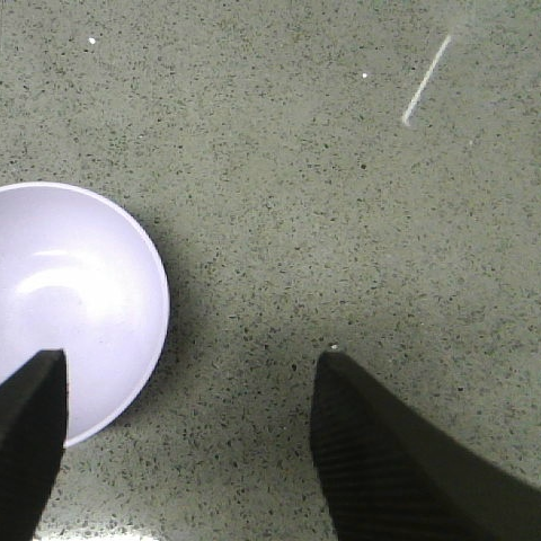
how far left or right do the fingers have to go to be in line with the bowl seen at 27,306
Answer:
left by 0.091 m
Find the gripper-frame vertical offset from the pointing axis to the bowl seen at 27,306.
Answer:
down by 0.069 m
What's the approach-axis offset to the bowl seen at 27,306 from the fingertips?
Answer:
0.180 m
